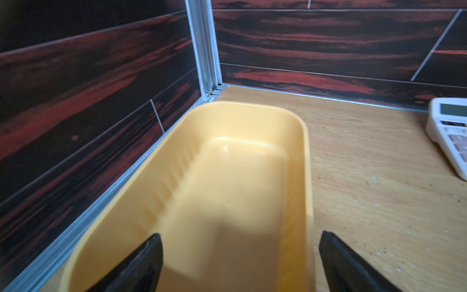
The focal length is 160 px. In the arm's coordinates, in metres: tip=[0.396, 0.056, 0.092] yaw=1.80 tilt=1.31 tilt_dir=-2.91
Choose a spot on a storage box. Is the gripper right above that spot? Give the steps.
Storage box: at (239, 119)
Where the gripper would land: (240, 278)
Error right in the image ~ 0.000 m
Error up in the image ~ 0.181 m
Image right, in the arm's axes = (cos(yaw), sin(yaw)) = (cos(1.80), sin(1.80)) = (-0.227, 0.974)
Image up, in the arm's axes = (-sin(yaw), cos(yaw)) = (-0.974, -0.227)
Move = error right * image right + error up * image up = 0.000 * (-0.227, 0.974) + 0.181 * (-0.974, -0.227) = (-0.176, -0.041) m
Goal = tip + move = (0.396, 0.056) + (-0.176, -0.041) = (0.220, 0.015) m
Length of the move = sqrt((-0.176)**2 + (-0.041)**2) = 0.181 m
Lined up (within 0.02 m)? 0.181 >= 0.02, so no
